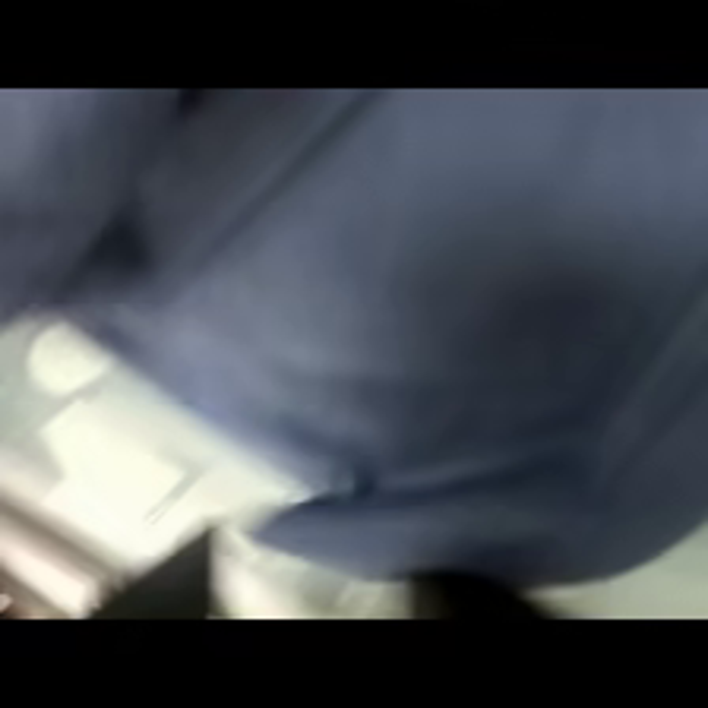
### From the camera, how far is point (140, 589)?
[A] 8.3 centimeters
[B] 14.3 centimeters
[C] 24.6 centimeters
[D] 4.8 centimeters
B

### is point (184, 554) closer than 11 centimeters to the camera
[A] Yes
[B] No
B

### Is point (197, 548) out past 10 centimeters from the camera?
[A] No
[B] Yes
B

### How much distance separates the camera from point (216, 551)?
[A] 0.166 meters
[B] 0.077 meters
A

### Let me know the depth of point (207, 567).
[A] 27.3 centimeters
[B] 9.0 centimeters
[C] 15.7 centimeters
C

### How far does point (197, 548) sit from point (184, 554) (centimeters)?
0.4 centimeters.

